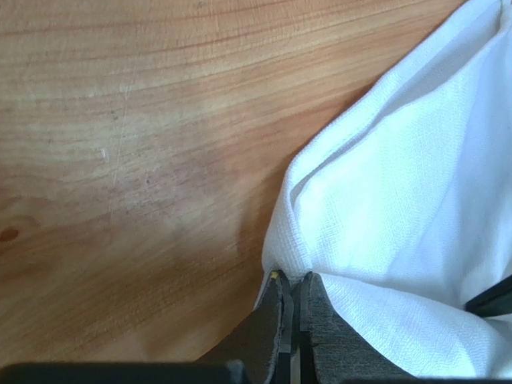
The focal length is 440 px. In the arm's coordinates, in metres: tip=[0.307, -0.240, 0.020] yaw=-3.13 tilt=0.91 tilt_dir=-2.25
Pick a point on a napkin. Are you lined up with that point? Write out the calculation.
Napkin: at (428, 205)
Where the gripper would land if lowered vertically: (274, 274)
Error right in the picture ≈ 0.087 m
Error up in the picture ≈ 0.018 m
Picture right, in the arm's axes = (cos(yaw), sin(yaw)) = (cos(-3.13), sin(-3.13)) = (-1.000, -0.012)
Picture up, in the arm's axes = (-sin(yaw), cos(yaw)) = (0.012, -1.000)
Move = error right × picture right + error up × picture up = 0.087 × (-1.000, -0.012) + 0.018 × (0.012, -1.000) = (-0.087, -0.019) m
Target = tip + move = (0.307, -0.240) + (-0.087, -0.019) = (0.220, -0.259) m
Length of the move = √((-0.087)² + (-0.019)²) = 0.089 m
Lined up (within 0.02 m)? 0.089 ≥ 0.02, so no
